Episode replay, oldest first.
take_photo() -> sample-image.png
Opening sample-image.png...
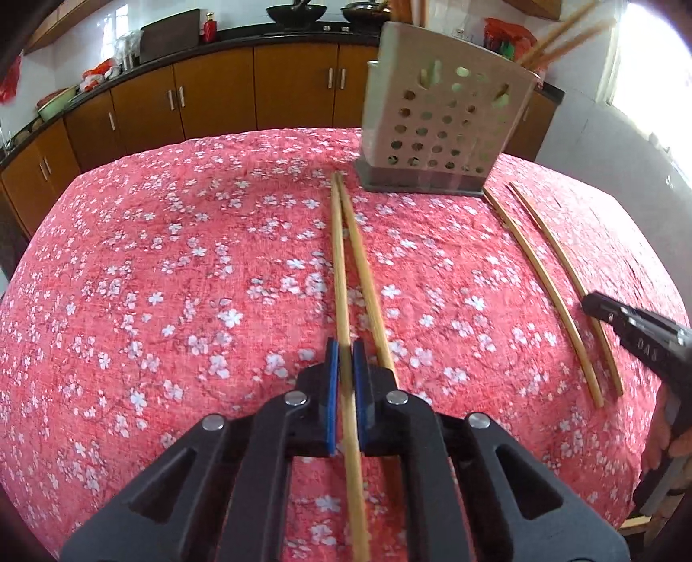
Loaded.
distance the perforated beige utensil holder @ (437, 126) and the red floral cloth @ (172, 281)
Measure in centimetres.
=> ~21.8 cm
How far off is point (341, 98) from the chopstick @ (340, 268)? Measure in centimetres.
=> ~125.8 cm
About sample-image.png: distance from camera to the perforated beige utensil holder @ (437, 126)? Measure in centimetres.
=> ~17.0 cm
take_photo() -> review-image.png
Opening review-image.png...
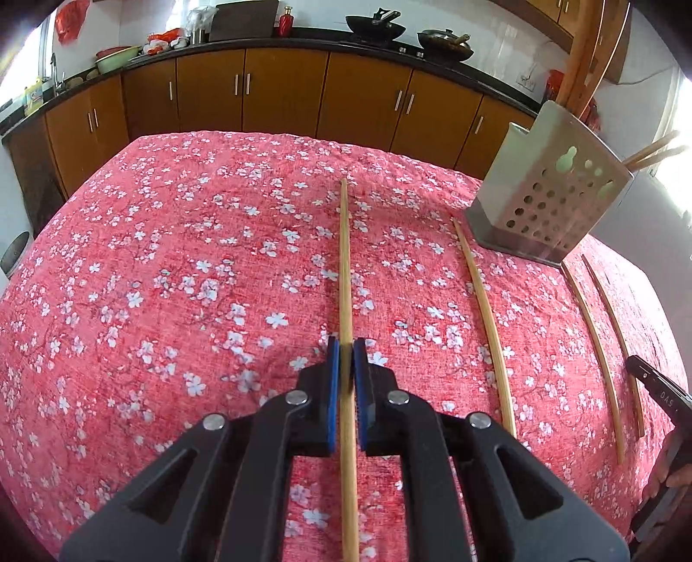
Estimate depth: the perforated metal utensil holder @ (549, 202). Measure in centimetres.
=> ~16.8 cm
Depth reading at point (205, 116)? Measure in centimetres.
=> ~100.2 cm
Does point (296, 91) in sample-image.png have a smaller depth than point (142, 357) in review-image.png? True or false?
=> False
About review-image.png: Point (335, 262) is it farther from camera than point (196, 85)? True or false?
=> False
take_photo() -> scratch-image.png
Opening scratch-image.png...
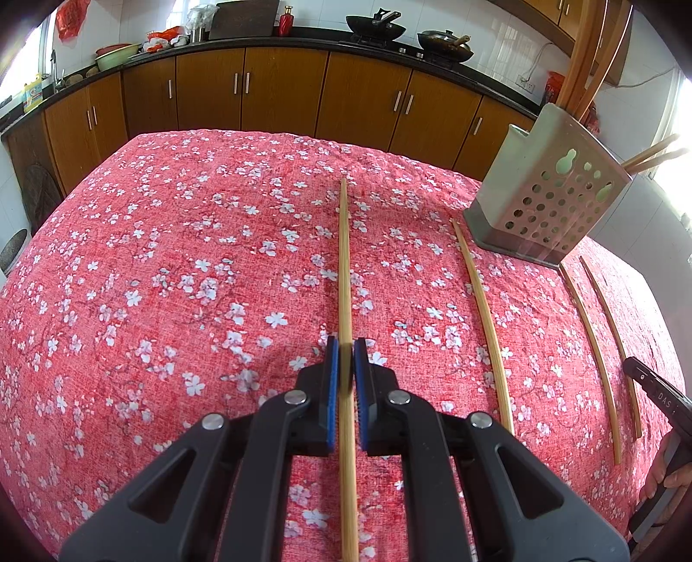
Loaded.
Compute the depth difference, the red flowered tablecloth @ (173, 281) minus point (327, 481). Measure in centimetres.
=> ~4.4 cm
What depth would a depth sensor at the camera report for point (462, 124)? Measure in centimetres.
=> ~107.3 cm
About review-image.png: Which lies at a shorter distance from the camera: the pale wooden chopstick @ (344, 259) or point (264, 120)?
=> The pale wooden chopstick @ (344, 259)
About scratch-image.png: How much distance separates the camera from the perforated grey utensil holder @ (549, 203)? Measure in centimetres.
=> ~16.8 cm
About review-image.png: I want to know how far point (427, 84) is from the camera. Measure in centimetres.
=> ~92.8 cm
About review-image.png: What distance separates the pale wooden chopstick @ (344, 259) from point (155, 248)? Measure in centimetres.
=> ~13.0 cm
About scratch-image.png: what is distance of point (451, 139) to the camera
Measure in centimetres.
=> ~114.7 cm
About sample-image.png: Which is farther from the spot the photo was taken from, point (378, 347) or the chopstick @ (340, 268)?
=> The chopstick @ (340, 268)
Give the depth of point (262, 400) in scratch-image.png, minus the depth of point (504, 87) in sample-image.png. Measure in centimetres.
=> -3.0 cm
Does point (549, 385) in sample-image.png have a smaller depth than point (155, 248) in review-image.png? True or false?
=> True
